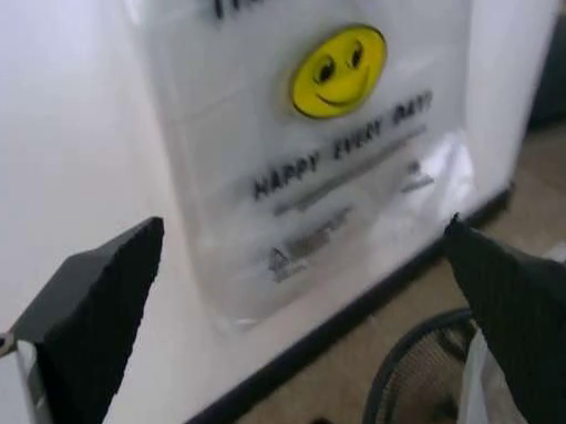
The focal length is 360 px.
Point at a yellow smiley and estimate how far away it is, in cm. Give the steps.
Position in the image: (337, 78)
Opposite edges: (318, 48), (364, 100)
Span in the image = √((364 − 318)² + (100 − 48)²) = 69 px
Actual span ≈ 6.6 cm
Distance from the camera = focal length × actual span ÷ span in the image = 360 × 6.6 ÷ 69 = 34.4 cm
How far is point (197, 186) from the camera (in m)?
0.340
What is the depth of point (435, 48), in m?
0.372
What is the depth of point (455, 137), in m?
0.423
